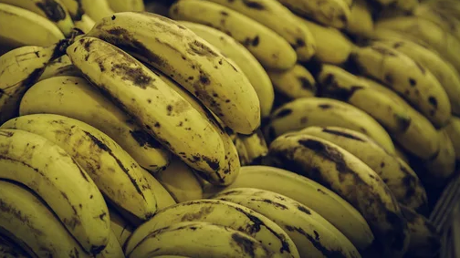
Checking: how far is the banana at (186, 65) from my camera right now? 48.7 cm.
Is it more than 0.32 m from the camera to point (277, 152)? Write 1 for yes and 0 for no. 1
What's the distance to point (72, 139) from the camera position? 47.3 cm.
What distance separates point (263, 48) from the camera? 61.3 cm.
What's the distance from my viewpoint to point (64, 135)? 47.5 cm.
